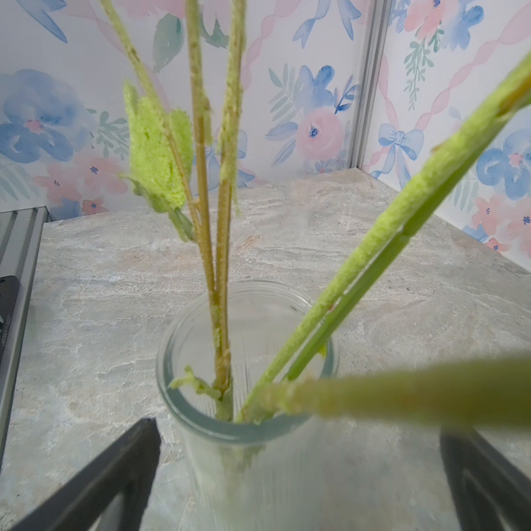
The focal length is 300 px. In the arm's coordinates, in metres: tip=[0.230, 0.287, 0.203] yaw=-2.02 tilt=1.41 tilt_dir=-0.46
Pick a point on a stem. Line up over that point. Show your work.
Stem: pixel (454, 157)
Where the gripper would land: (296, 434)
Offset right in the image ≈ 0.031 m
Offset up in the image ≈ 0.024 m
Image right, in the arm's axes = (cos(yaw), sin(yaw)) = (cos(-2.02), sin(-2.02)) = (-0.434, -0.901)
Image up, in the arm's axes = (-sin(yaw), cos(yaw)) = (0.901, -0.434)
Move = offset right × image right + offset up × image up = 0.031 × (-0.434, -0.901) + 0.024 × (0.901, -0.434) = (0.008, -0.038) m
Target = tip + move = (0.230, 0.287) + (0.008, -0.038) = (0.238, 0.249) m
Distance to move = √(0.008² + (-0.038)²) = 0.039 m
Lined up before the move (within 0.02 m)? 0.039 ≥ 0.02, so no
